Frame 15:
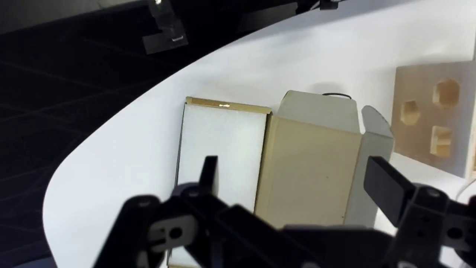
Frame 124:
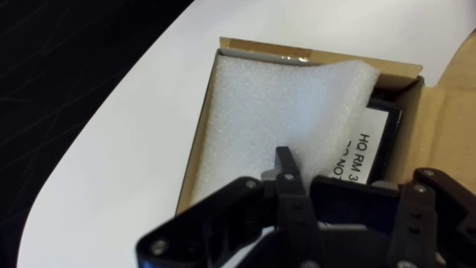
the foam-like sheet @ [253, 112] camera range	0.191 meters
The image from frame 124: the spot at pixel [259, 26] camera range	0.216 meters
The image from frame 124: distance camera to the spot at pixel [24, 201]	1.191 meters
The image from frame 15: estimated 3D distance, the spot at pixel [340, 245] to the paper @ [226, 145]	0.309 meters
